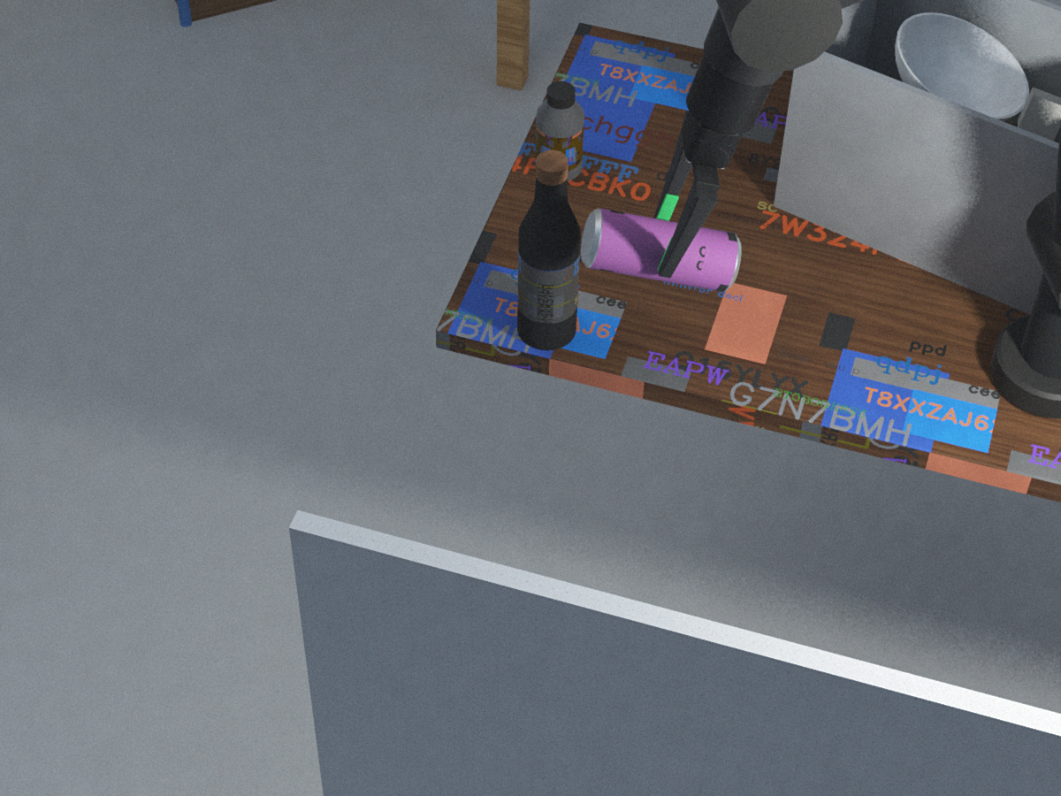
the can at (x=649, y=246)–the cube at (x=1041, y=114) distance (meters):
0.48
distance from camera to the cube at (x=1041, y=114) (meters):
1.98
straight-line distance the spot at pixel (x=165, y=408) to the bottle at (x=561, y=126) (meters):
1.17
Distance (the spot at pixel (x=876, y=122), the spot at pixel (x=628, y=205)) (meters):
0.29
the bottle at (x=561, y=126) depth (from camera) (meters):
2.12
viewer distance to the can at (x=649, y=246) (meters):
1.75
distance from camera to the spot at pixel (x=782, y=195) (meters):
2.15
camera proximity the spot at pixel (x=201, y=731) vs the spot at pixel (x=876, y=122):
spot at pixel (x=876, y=122)
